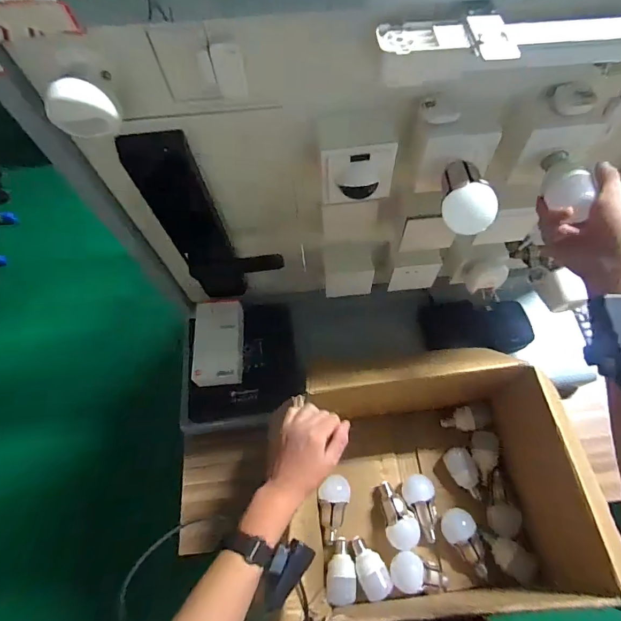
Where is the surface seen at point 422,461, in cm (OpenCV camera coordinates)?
(22.4, 30.0, 76.2)

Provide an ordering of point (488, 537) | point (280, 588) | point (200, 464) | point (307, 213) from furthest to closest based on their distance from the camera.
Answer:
point (200, 464)
point (488, 537)
point (307, 213)
point (280, 588)

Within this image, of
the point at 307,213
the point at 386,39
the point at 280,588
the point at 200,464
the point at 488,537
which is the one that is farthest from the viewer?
the point at 200,464

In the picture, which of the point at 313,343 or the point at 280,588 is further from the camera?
the point at 313,343

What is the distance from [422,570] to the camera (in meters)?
0.64

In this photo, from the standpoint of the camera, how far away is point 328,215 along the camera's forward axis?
602mm

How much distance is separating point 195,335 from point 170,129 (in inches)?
15.38

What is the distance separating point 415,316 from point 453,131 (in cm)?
43.5

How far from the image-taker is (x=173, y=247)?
61.8 cm

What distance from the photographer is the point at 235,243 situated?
0.65m

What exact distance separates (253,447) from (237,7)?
28.49 inches

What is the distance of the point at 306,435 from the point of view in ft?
1.76

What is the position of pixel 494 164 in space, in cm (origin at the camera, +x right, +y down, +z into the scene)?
(24.1, -19.0, 49.3)

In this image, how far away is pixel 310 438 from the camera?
1.747ft

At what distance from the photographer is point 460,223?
430mm

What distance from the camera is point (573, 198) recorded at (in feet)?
1.37

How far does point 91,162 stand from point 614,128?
65.6 centimetres

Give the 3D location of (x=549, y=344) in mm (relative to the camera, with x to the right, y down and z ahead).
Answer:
(491, 70, 771)

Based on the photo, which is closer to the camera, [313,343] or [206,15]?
[206,15]

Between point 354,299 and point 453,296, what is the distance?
0.789 ft

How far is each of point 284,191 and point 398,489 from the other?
1.879 ft

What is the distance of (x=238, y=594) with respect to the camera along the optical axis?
1.456ft
